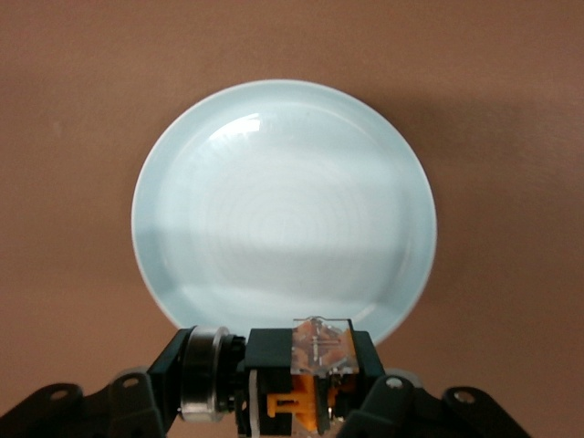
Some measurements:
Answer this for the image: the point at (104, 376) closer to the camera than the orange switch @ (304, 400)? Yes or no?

no

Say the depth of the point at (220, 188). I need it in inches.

Maybe 8.7 in.

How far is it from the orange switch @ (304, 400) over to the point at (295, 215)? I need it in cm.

Approximately 12.2 cm.

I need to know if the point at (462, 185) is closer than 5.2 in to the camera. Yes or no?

no

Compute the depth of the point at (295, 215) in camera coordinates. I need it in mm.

Approximately 224 mm.

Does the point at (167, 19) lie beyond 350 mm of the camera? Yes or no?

no

